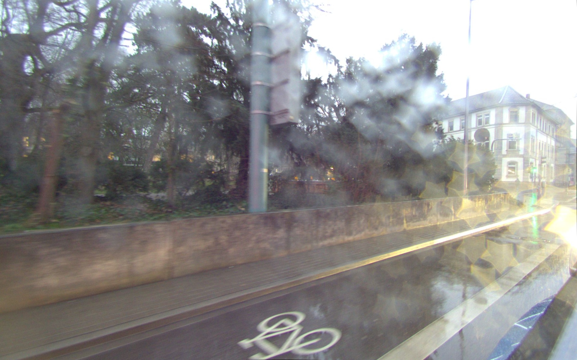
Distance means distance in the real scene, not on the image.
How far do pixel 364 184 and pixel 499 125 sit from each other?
45.9 meters

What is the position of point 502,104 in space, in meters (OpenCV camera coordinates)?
(32.06, -10.21, 43.90)

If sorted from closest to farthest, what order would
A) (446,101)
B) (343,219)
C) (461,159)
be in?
(343,219) < (446,101) < (461,159)

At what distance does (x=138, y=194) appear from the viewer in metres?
14.0

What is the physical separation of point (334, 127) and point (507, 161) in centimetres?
4552

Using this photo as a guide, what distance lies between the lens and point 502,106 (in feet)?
144

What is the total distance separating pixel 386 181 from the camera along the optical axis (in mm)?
10602

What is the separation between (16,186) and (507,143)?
178 feet

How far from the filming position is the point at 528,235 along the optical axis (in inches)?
324

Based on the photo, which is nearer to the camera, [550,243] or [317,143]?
[550,243]

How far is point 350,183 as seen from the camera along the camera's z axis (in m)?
9.49

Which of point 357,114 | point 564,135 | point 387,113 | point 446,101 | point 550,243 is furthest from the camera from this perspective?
point 564,135

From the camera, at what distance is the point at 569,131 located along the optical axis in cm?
6550

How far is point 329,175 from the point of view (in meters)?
9.20

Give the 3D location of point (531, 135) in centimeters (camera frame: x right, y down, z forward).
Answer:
(3531, -564, 4276)

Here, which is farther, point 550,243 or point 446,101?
point 446,101

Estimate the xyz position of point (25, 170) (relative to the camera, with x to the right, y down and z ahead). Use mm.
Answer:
(-9430, -218, 10839)

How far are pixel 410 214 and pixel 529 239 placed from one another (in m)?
2.90

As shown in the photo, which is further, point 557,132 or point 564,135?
point 564,135

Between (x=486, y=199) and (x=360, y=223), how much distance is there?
871cm

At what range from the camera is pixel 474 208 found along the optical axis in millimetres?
11491

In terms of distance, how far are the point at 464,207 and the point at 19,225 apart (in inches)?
490

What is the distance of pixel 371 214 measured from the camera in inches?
279
